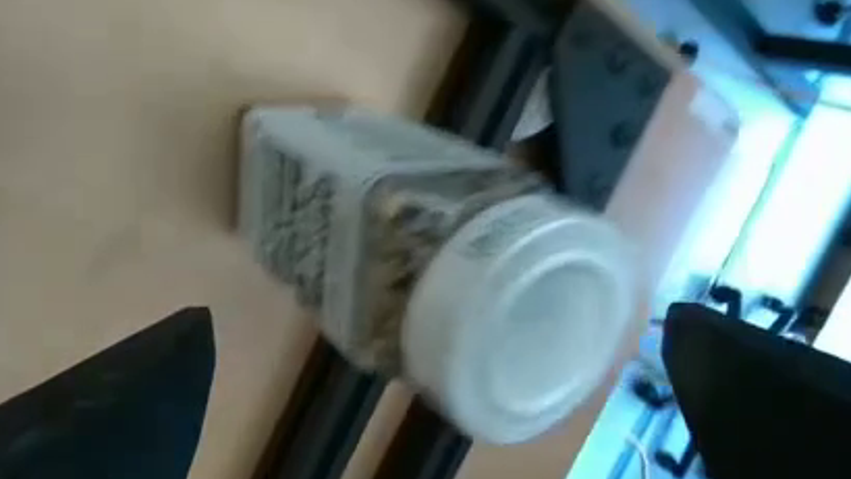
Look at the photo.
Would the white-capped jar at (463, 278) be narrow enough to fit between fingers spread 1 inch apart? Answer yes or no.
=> No
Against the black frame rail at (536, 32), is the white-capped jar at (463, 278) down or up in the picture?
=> Down
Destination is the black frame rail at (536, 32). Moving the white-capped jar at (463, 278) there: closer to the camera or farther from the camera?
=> Farther
